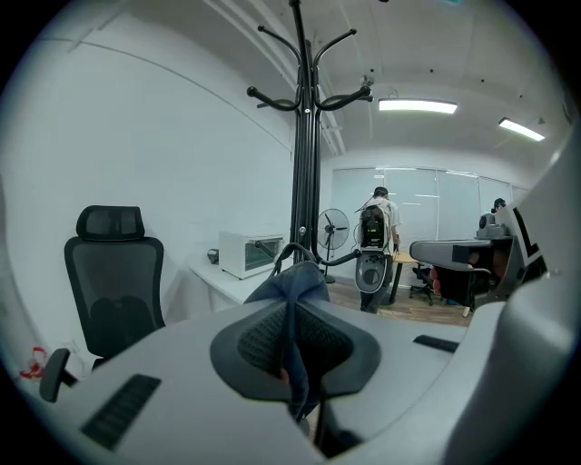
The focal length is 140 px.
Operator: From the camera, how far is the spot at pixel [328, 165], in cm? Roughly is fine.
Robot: around 306 centimetres
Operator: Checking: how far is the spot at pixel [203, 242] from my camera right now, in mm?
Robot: around 983 millimetres
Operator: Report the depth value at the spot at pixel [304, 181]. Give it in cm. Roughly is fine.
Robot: around 25 centimetres
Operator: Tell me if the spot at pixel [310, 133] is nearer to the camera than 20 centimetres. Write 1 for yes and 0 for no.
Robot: 0
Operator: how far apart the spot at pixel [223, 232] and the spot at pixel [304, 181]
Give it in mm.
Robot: around 759 millimetres
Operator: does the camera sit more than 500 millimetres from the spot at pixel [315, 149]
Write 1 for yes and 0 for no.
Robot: 0
